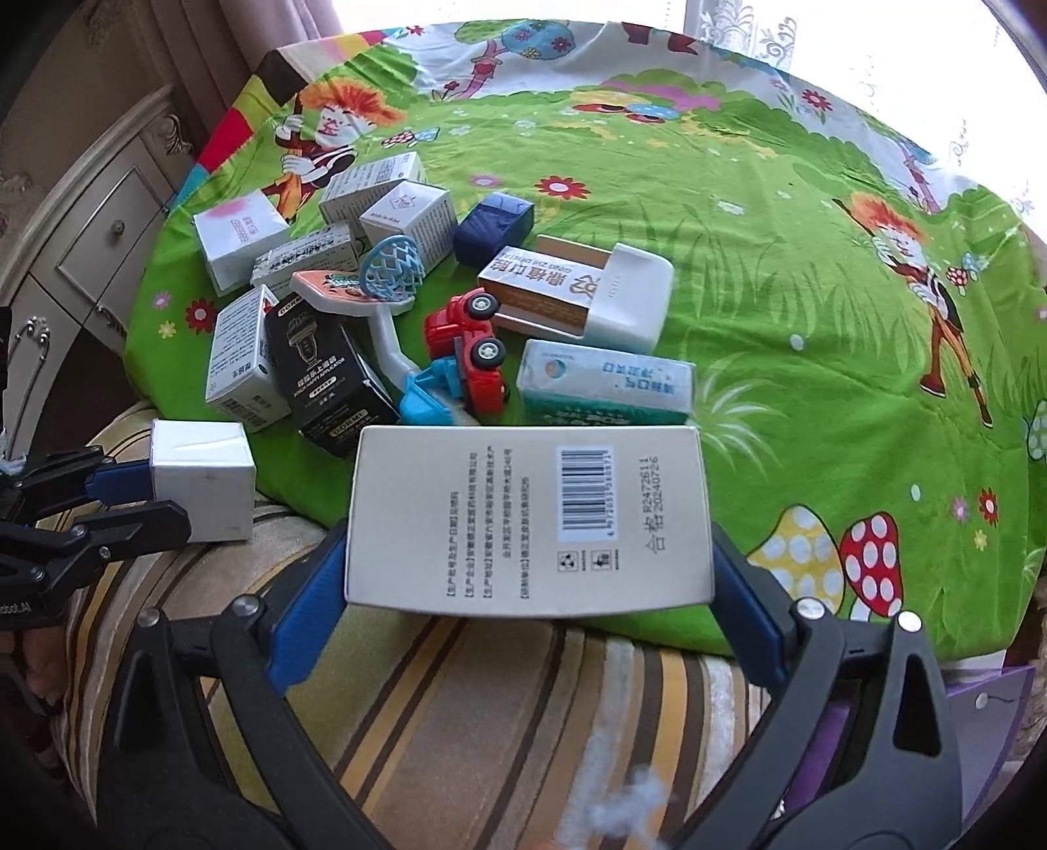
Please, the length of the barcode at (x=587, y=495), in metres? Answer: 0.024 m.
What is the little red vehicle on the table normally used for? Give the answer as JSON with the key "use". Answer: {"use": "playing with as a toy"}
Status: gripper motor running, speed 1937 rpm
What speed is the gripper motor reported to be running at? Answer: The gripper motor is reported to be running at 1937 rpm.
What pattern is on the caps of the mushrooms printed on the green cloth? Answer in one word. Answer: Dots
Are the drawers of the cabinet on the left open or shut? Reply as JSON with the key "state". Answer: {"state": "shut"}
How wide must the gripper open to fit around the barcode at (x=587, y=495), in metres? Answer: 0.014 m.
